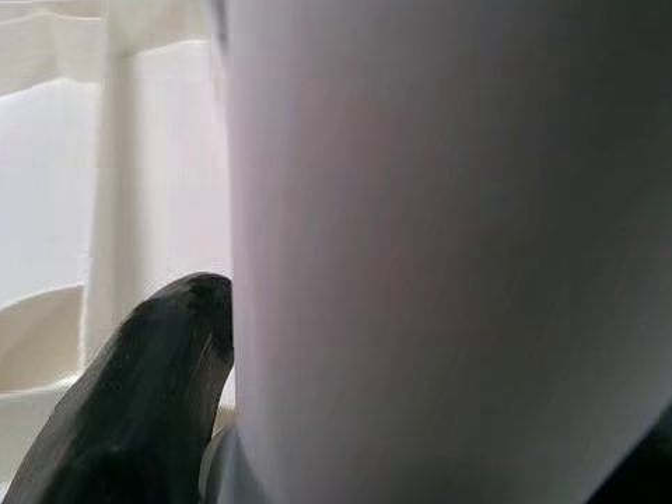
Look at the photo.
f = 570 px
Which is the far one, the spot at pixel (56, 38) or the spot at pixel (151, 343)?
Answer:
spot at pixel (56, 38)
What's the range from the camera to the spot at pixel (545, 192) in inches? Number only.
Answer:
2
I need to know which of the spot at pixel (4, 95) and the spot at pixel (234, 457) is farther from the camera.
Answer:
spot at pixel (4, 95)
